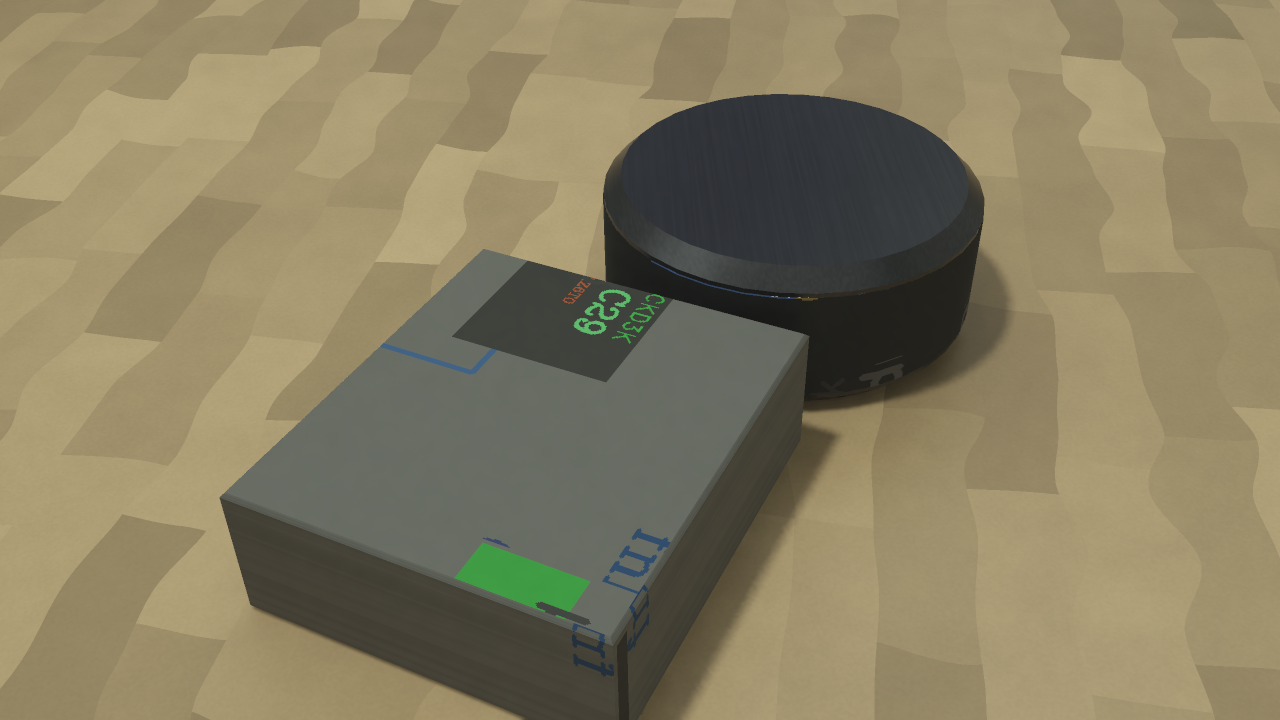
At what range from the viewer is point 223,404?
28.0 cm

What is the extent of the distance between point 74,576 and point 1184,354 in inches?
9.35

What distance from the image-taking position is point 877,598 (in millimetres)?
234

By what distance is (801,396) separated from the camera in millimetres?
258

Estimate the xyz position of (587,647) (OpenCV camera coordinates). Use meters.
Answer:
(-0.008, 0.043, 0.194)

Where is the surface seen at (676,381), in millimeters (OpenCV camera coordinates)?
(7, 4, 239)

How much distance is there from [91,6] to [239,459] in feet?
0.87

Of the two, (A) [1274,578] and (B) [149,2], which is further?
(B) [149,2]

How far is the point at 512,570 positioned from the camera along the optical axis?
20.2 cm

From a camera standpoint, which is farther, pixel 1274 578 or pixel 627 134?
pixel 627 134

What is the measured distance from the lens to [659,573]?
0.20 meters

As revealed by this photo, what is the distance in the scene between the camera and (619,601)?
0.644 ft

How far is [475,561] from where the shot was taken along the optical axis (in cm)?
20.3

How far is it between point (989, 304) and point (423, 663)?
163mm

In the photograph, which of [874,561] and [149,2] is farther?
[149,2]

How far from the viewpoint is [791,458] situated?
264 millimetres

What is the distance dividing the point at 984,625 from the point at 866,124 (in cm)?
12.8
